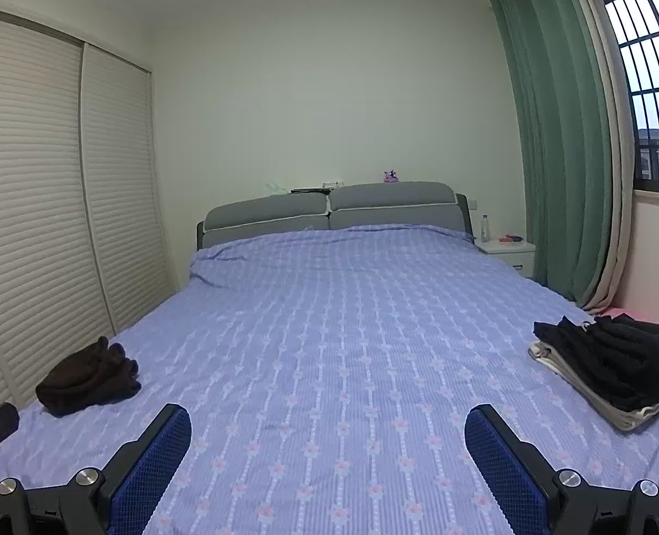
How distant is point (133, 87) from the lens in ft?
6.777

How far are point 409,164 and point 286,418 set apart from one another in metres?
2.069

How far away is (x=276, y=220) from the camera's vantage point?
2.077 metres

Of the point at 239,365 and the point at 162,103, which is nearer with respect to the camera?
the point at 239,365

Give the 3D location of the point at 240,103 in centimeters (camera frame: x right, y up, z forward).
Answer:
(-65.0, 124.2, 221.5)

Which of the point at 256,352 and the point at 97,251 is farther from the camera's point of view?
the point at 97,251

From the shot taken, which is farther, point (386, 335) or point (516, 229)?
point (516, 229)

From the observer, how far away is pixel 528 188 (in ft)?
7.019

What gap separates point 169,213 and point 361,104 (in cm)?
166.1

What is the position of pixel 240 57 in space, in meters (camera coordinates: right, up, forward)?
(-0.664, 1.640, 2.143)

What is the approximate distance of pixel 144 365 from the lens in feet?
2.443

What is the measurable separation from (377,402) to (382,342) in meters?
0.238

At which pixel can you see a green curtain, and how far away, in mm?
(566, 152), 1556 mm

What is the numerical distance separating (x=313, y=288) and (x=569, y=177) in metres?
1.662

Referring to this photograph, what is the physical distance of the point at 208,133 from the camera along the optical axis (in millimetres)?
2264

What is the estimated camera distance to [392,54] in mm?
2077

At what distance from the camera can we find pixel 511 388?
0.528 metres

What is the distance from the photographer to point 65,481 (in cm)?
34.6
